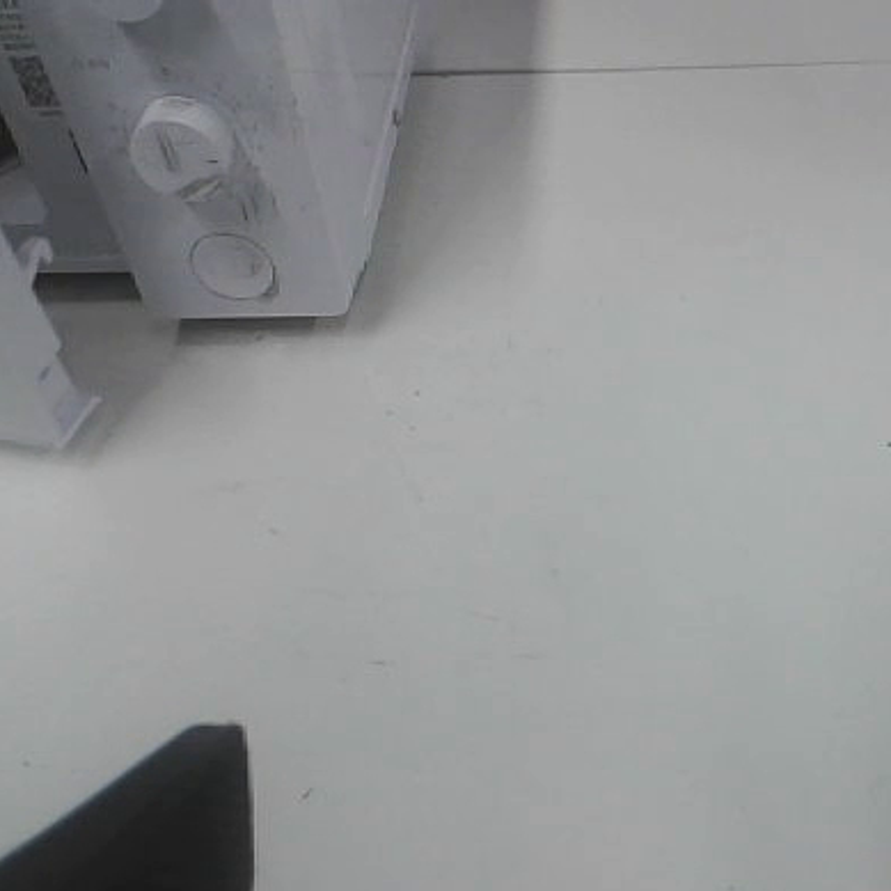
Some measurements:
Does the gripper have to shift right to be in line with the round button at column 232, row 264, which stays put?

no

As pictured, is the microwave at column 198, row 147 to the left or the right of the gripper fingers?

left

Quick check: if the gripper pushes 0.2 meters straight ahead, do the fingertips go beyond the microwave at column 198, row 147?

no

